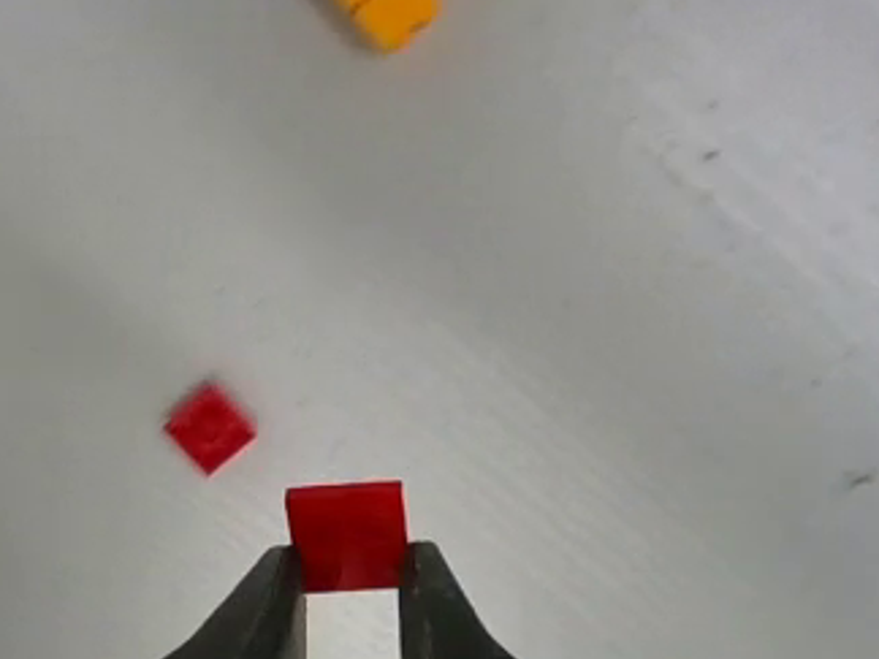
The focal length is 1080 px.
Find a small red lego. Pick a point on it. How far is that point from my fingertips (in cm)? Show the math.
Where the fingertips would meet: pixel (355, 569), depth ≈ 14.9 cm
Small red lego: pixel (348, 530), depth ≈ 14.4 cm
Forward = object depth − fingertip depth = 14.4 − 14.9 = -0.5 cm
Right of the fingertips ≈ -0.1 cm
Down from the fingertips ≈ -0.6 cm
Total distance = √(forward² + right² + down²) = √((-0.5)² + (-0.1)² + (-0.6)²) = 0.8 cm
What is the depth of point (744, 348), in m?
0.252
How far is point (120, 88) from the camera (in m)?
0.233
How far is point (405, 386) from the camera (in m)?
0.253
